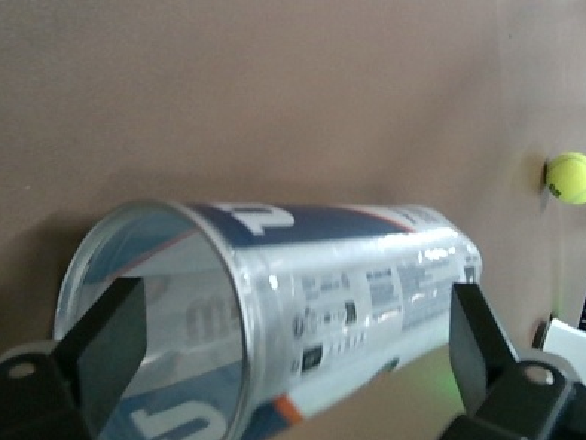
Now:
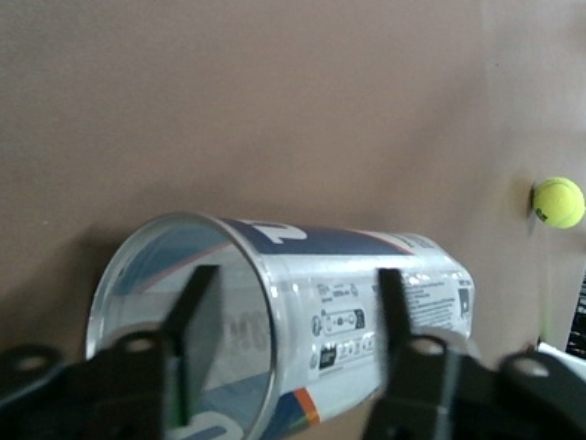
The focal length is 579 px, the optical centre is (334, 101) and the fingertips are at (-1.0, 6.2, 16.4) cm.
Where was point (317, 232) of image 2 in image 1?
[308, 216]
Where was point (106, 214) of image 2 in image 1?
[91, 198]
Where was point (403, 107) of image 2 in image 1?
[412, 79]
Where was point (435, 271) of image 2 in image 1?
[438, 248]
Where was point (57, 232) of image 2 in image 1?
[39, 216]
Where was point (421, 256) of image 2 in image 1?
[424, 233]
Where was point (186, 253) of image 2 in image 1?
[158, 240]
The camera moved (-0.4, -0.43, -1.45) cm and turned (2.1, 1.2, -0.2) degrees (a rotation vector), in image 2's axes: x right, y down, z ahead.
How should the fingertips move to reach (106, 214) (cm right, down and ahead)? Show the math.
Same point in image 1: (91, 198)
Lens distortion: small
Without the rotation = (91, 198) rotated by (-2.1, -1.2, 0.2) degrees = (74, 220)
Disparity in x = 74 − 106 = -32 px
Pixels from centre = 74 − 334 = -260 px
Depth = (focal length × move right − pixels from centre × move ahead) / disparity = (579 × (-0.4) − (-260) × (-1.45)) / (-32) = (-231.6 − 377) / (-32) = -608.6 / (-32) = 19.0 cm
Right of the camera = (x − centre x) × depth / focal length = (106 − 334) × 19.0 / 579 = -7.5 cm
Down from the camera = (y − centre y) × depth / focal length = (214 − 101) × 19.0 / 579 = 3.7 cm
From the fingertips = (right, down, depth) − fingertips = (-7.5, 3.7, 19.0) − (-1.0, 6.2, 16.4) = (-6.5, -2.5, 2.6) cm
Between the fingers? no
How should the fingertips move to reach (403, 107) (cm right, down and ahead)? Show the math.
Same point in image 1: (412, 79)
Lens distortion: small
Without the rotation = (412, 79) rotated by (-2.1, -1.2, 0.2) degrees = (400, 101)
Disparity in y = 101 − 107 = -6 px, too small to triangulate
Depth ≈ 39.8 cm
Right of the camera = (x − centre x) × depth / focal length = (403 − 334) × 39.8 / 579 = 4.7 cm
Down from the camera = (y − centre y) × depth / focal length = (107 − 101) × 39.8 / 579 = 0.4 cm
From the fingertips = (right, down, depth) − fingertips = (4.7, 0.4, 39.8) − (-1.0, 6.2, 16.4) = (5.7, -5.8, 23.4) cm
Between the fingers? no
